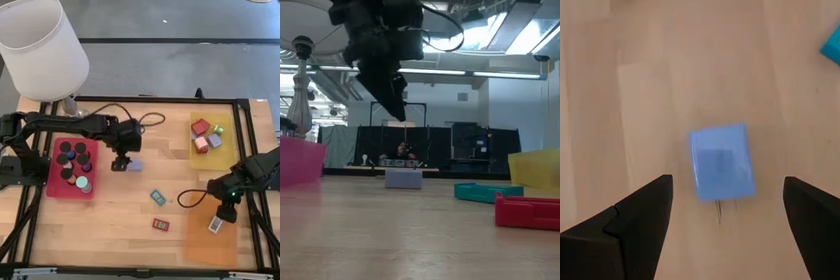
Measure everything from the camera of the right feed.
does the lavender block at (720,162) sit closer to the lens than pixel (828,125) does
Yes
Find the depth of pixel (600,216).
~68mm
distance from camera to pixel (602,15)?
~233mm
